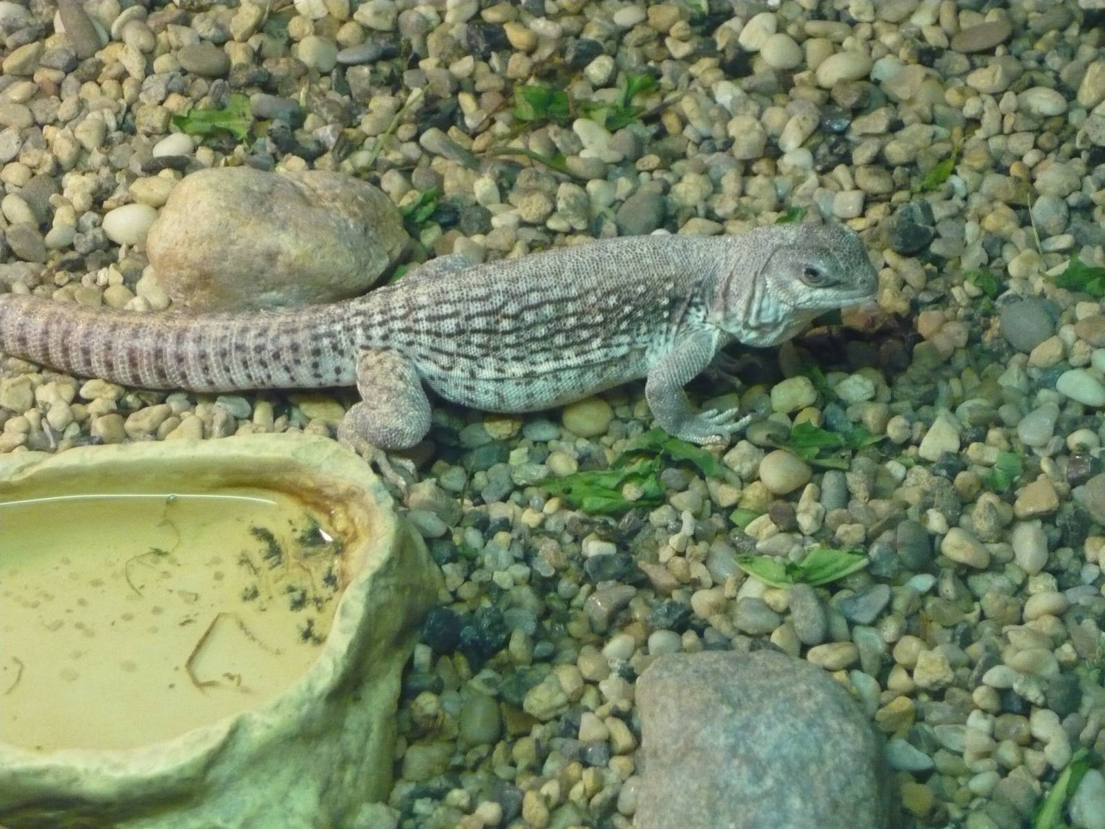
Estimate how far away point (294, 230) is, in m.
0.929
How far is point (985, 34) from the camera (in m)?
1.034
